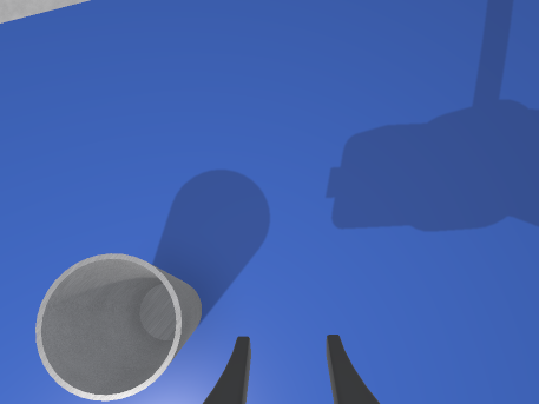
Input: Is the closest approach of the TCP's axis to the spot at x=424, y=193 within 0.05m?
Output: no
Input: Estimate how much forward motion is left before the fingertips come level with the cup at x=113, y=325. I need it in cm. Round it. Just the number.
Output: 8
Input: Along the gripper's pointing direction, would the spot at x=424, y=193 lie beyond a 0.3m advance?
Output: no
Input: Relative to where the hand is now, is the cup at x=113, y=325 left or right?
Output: left
